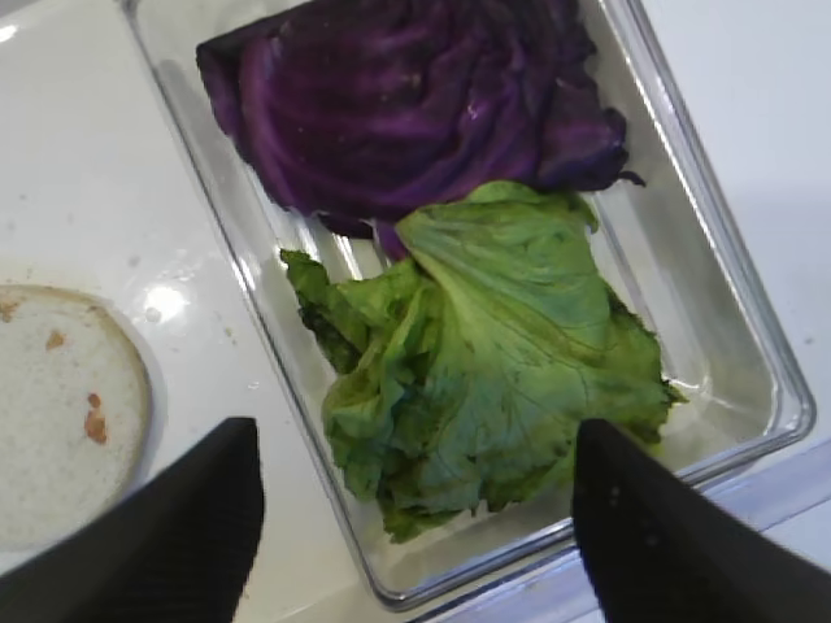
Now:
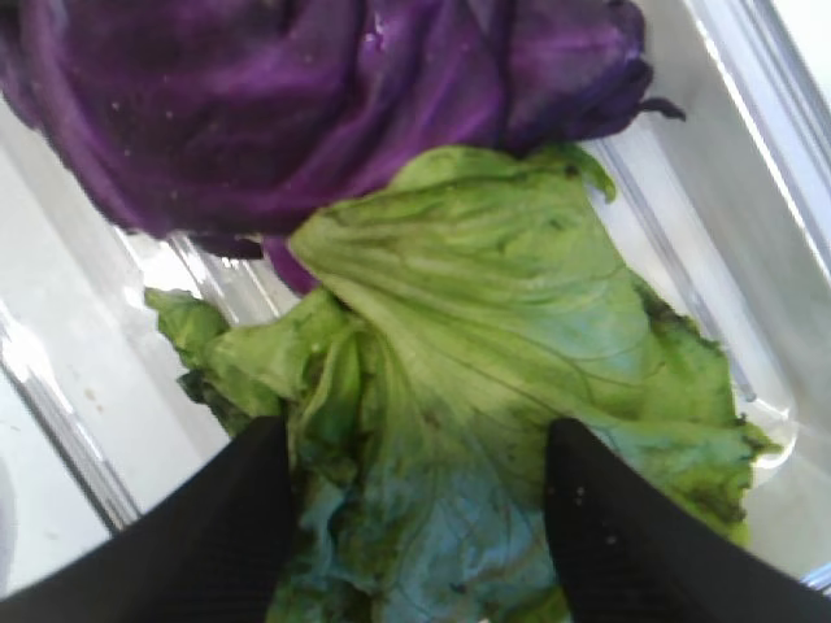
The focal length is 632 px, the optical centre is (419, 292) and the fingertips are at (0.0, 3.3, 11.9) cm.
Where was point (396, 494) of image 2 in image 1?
[442, 389]
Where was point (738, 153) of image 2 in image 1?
[679, 212]
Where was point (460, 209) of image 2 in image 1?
[504, 219]
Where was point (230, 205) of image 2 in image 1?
[362, 198]
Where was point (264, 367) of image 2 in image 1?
[365, 302]
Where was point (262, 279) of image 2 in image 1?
[356, 255]
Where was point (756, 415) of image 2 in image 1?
[676, 384]
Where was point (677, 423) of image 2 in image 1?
[622, 374]
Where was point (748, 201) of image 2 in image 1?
[682, 243]
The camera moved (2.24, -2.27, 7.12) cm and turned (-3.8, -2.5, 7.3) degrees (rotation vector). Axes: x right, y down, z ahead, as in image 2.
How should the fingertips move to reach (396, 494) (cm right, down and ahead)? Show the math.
Match in image 1: (442, 389)
Lens distortion: small
Without the rotation = (442, 389) rotated by (3.8, 2.5, -7.3) degrees = (479, 341)
Shift in y = 341 - 494 = -153 px
Pixels from centre = 341 - 292 = 49 px
Depth = (focal length × move down - pixels from centre × move ahead) / shift = (632 × (-2.27) - 49 × 7.12) / (-153) = (-1434.64 - 348.88) / (-153) = -1783.52 / (-153) = 11.7 cm
Right of the camera = (x - centre x) × depth / focal length = (396 - 419) × 11.7 / 632 = -0.4 cm
Down from the camera = (y - centre y) × depth / focal length = (494 - 292) × 11.7 / 632 = 3.7 cm
Offset = (right, down, depth) - fingertips = (-0.4, 3.7, 11.7) - (0.0, 3.3, 11.9) = (-0.4, 0.4, -0.2) cm
Between the fingers? yes
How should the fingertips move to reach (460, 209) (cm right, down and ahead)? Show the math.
Match in image 1: (504, 219)
Lens distortion: small
Without the rotation = (504, 219) rotated by (3.8, 2.5, -7.3) degrees = (520, 163)
Shift in x = 520 - 460 = 60 px
Pixels from centre = 520 - 419 = 101 px
Depth = (focal length × move right - pixels from centre × move ahead) / shift = (632 × 2.24 - 101 × 7.12) / 60 = (1415.68 - 719.12) / 60 = 696.56 / 60 = 11.6 cm
Right of the camera = (x - centre x) × depth / focal length = (460 - 419) × 11.6 / 632 = 0.8 cm
Down from the camera = (y - centre y) × depth / focal length = (209 - 292) × 11.6 / 632 = -1.5 cm
Offset = (right, down, depth) - fingertips = (0.8, -1.5, 11.6) - (0.0, 3.3, 11.9) = (0.8, -4.8, -0.3) cm
Between the fingers? no
